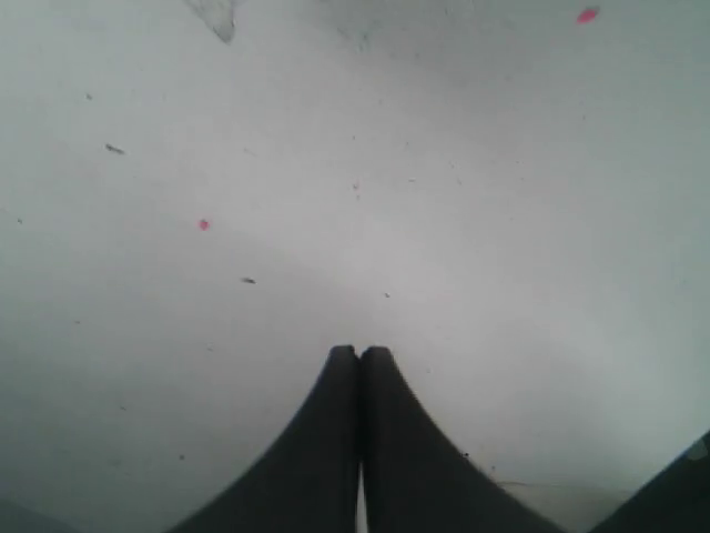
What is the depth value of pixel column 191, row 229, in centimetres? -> Looks like 22.8cm.
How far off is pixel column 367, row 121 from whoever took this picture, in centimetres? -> Roughly 20.5cm from the viewpoint.
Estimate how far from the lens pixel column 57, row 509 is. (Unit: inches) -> That's 11.5in.
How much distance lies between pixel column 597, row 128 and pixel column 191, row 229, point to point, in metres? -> Looks like 0.162m.
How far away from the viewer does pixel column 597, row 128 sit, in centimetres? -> It's roughly 19.7cm from the lens.
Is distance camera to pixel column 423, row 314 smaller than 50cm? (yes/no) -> yes
